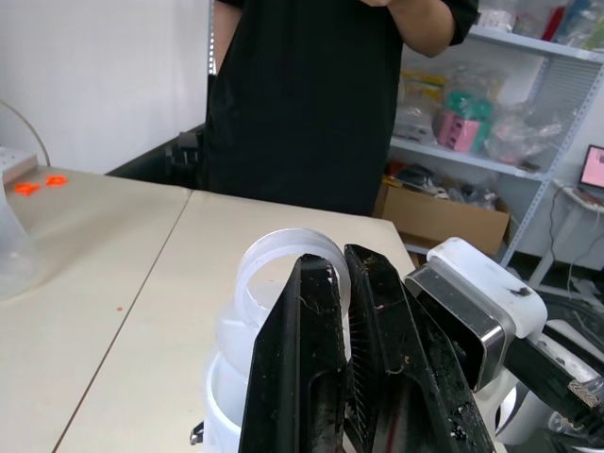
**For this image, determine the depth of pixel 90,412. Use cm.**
Estimated at 29.8 centimeters.

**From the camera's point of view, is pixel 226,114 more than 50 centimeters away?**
Yes

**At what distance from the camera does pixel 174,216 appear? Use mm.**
596 millimeters.

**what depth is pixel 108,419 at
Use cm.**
Close to 29.7 centimeters.

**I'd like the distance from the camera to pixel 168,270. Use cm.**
Maybe 47.4 centimeters.

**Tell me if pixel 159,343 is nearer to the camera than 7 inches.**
No

